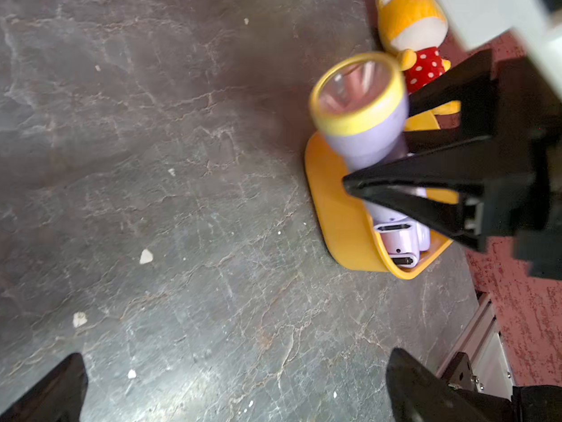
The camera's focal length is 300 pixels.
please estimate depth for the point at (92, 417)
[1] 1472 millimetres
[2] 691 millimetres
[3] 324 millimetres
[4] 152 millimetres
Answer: 4
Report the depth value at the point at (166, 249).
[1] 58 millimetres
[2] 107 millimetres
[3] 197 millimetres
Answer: 3
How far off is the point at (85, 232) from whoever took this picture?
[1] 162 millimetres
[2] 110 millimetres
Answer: 1
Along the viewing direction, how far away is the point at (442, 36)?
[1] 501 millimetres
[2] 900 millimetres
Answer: 1
